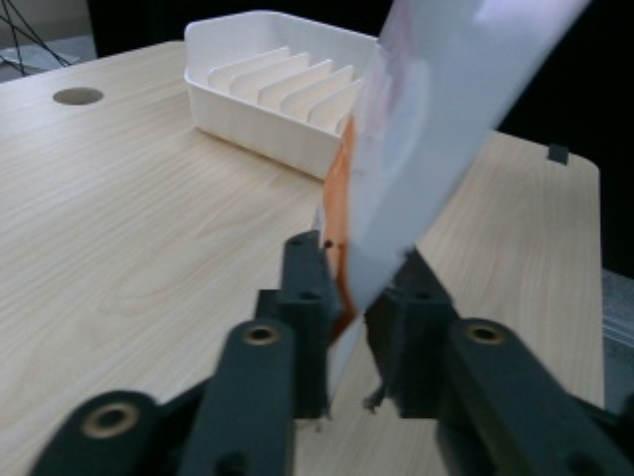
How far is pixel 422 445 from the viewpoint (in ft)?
0.667

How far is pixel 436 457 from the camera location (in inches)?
7.85

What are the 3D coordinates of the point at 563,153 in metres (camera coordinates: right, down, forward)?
(0.278, -0.095, 0.485)

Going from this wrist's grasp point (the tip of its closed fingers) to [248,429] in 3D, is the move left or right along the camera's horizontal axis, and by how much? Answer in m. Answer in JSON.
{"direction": "left", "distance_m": 0.016}

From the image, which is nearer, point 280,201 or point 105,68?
point 280,201

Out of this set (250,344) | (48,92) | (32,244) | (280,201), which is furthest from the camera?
(48,92)

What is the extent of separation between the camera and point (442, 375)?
0.079 metres

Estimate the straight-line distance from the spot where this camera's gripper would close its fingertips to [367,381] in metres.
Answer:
0.132

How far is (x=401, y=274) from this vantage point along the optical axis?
3.53 inches

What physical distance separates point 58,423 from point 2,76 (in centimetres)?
158.5

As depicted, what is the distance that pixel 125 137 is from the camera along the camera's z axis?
0.392 meters

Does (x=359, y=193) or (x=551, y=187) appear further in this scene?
(x=551, y=187)

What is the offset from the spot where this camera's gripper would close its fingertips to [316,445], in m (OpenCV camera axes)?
(-0.009, 0.087, 0.083)

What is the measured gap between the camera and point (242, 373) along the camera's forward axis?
0.204 ft

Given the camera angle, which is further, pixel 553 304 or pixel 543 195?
pixel 543 195

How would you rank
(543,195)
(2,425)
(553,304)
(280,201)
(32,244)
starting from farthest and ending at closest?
(543,195)
(280,201)
(553,304)
(32,244)
(2,425)

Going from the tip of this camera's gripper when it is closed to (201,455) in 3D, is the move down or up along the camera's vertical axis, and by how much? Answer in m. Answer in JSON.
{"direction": "down", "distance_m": 0.017}

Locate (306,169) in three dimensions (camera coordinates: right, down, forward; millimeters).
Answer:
(-9, -58, 368)

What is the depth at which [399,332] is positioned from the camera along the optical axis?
0.080m

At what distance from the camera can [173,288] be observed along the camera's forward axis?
0.258m

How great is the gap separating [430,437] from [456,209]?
0.213m

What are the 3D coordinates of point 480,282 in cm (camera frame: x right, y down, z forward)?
(11.3, 3.1, 29.9)

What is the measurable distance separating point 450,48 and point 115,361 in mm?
214

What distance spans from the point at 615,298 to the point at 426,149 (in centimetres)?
152.4

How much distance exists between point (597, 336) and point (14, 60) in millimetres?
1658

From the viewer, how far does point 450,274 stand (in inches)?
11.85

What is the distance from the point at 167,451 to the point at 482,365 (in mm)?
48
